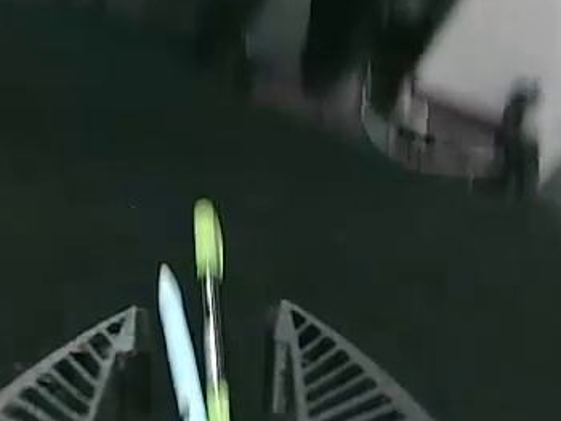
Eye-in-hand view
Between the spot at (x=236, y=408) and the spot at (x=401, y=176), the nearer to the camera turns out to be the spot at (x=236, y=408).
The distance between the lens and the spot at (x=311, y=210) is 0.45 m.
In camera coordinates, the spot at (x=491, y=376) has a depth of 0.40 m.
